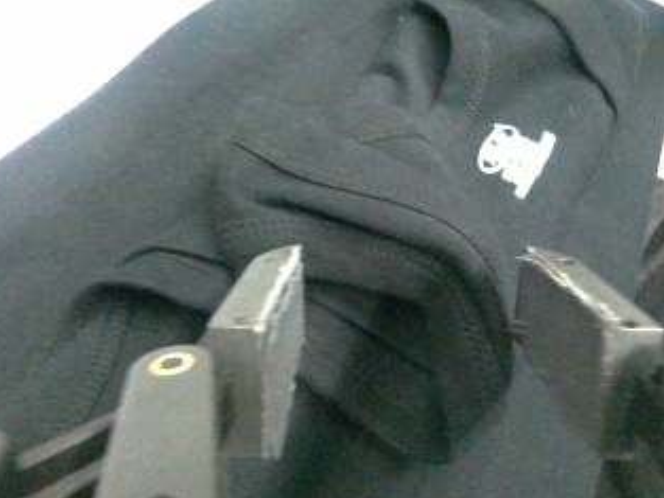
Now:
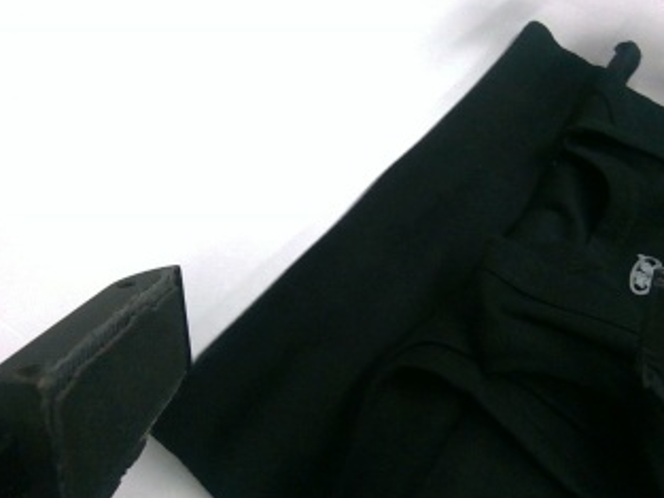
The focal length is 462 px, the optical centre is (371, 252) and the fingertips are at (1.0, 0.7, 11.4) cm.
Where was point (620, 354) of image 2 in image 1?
[420, 248]
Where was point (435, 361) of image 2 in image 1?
[160, 272]
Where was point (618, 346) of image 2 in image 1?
[416, 237]
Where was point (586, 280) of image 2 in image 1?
[384, 151]
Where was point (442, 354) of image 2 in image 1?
[171, 264]
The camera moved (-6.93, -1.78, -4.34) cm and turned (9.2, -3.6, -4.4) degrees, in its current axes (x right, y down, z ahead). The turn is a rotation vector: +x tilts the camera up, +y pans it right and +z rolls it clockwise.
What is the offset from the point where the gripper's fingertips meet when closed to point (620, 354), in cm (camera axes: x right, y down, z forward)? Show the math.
Match in image 1: (420, 248)
Lens distortion: small
Without the rotation = (420, 248) rotated by (-9.2, 3.6, 4.4) degrees = (448, 328)
Shift in x = 448 - 620 = -172 px
Pixels from centre = 448 - 371 = 77 px
Depth = (focal length × move right - pixels from centre × move ahead) / shift = (462 × (-6.93) - 77 × (-4.34)) / (-172) = (-3201.66 - (-334.18)) / (-172) = -2867.48 / (-172) = 16.7 cm
Right of the camera = (x - centre x) × depth / focal length = (620 - 371) × 16.7 / 462 = 9.0 cm
Down from the camera = (y - centre y) × depth / focal length = (354 - 252) × 16.7 / 462 = 3.7 cm
Offset = (right, down, depth) - fingertips = (9.0, 3.7, 16.7) - (1.0, 0.7, 11.4) = (8.0, 3.0, 5.3) cm
Between the fingers? no
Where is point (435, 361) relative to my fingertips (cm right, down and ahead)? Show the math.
Match in image 1: (160, 272)
Lens distortion: small
Without the rotation = (160, 272) rotated by (-9.2, 3.6, 4.4) degrees = (187, 331)
Shift in x = 187 - 435 = -248 px
Pixels from centre = 187 - 371 = -184 px
Depth = (focal length × move right - pixels from centre × move ahead) / shift = (462 × (-6.93) - (-184) × (-4.34)) / (-248) = (-3201.66 - 798.56) / (-248) = -4000.22 / (-248) = 16.1 cm
Right of the camera = (x - centre x) × depth / focal length = (435 - 371) × 16.1 / 462 = 2.2 cm
Down from the camera = (y - centre y) × depth / focal length = (361 - 252) × 16.1 / 462 = 3.8 cm
Offset = (right, down, depth) - fingertips = (2.2, 3.8, 16.1) - (1.0, 0.7, 11.4) = (1.2, 3.1, 4.7) cm
Between the fingers? no
